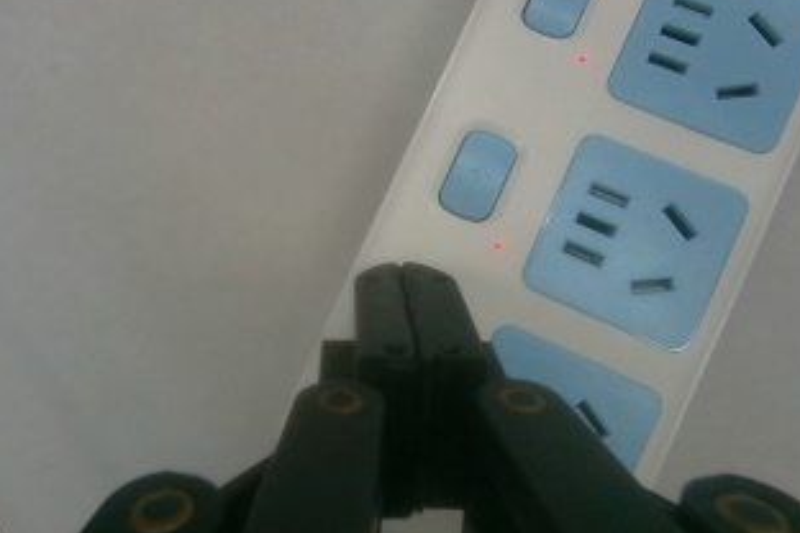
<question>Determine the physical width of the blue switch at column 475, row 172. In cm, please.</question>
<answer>1.2 cm</answer>
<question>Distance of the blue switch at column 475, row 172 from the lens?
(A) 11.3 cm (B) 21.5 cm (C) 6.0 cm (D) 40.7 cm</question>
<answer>(A) 11.3 cm</answer>
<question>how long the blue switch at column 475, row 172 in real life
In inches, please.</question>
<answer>0.7 in</answer>
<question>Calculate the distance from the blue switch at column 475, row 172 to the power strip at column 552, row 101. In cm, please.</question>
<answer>2.1 cm</answer>
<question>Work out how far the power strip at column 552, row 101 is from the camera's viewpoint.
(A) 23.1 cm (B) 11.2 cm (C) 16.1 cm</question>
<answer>(B) 11.2 cm</answer>
